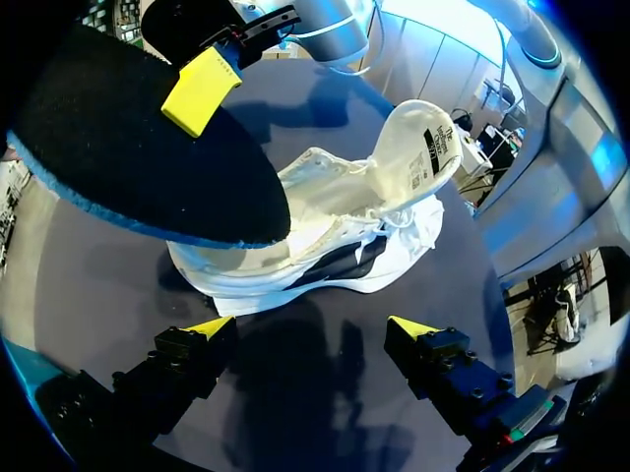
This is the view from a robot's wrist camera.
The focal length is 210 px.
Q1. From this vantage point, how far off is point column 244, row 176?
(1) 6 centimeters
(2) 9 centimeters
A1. (2)

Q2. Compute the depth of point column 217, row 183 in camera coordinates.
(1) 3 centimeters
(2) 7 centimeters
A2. (2)

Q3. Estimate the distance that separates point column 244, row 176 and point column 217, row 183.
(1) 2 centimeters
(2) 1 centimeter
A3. (1)

